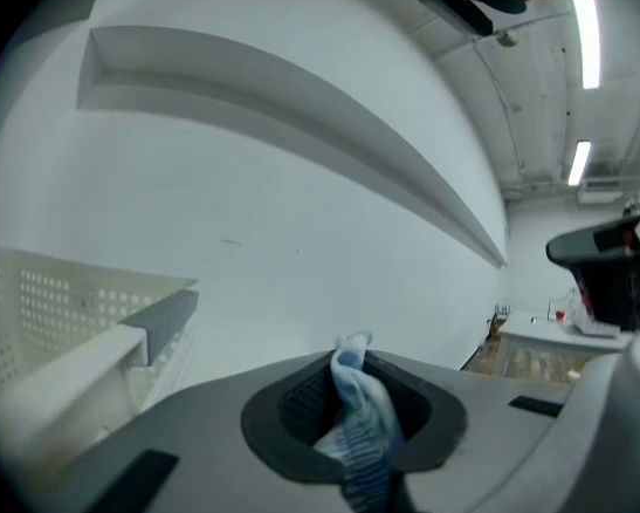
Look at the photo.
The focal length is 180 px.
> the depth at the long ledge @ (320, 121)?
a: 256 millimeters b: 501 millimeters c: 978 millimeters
b
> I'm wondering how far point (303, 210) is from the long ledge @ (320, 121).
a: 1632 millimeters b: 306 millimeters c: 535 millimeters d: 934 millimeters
b
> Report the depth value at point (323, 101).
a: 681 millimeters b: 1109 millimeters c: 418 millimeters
c
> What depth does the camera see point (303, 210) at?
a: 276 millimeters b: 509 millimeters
b
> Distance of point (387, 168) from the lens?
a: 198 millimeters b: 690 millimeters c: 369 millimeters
b
